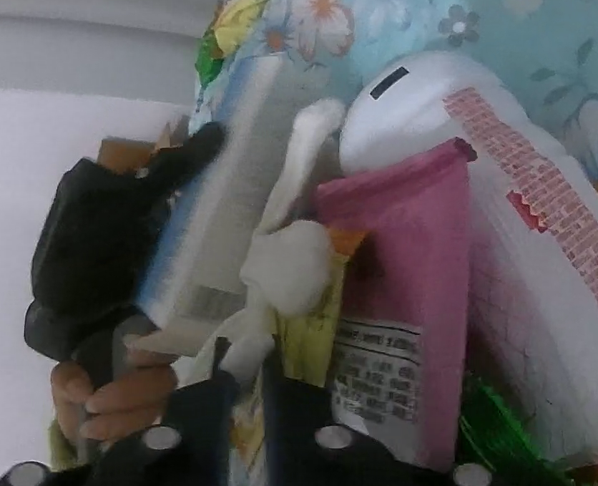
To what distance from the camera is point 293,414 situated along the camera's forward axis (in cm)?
9.2

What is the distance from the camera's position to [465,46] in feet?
0.456

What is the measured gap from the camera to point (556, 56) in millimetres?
110

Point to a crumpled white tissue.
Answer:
(291, 262)

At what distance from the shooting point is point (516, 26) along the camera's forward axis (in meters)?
0.120

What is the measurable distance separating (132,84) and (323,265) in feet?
3.971

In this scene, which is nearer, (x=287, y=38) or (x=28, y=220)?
(x=287, y=38)

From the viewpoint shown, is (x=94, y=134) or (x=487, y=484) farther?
(x=94, y=134)

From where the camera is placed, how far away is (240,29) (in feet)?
1.054

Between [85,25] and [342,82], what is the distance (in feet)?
3.929

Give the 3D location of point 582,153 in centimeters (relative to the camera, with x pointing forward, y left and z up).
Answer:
(10.6, -8.2, 2.5)

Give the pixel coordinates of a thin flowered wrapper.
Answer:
(308, 347)

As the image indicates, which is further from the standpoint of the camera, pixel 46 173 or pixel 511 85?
pixel 46 173

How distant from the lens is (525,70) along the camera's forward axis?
0.120 metres

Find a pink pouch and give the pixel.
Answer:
(405,276)

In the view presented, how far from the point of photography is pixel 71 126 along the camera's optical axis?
1.117 metres

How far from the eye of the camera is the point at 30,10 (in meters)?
0.944

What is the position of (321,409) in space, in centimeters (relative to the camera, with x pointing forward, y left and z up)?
(9.5, -0.6, -3.7)

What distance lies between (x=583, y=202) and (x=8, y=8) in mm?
1353
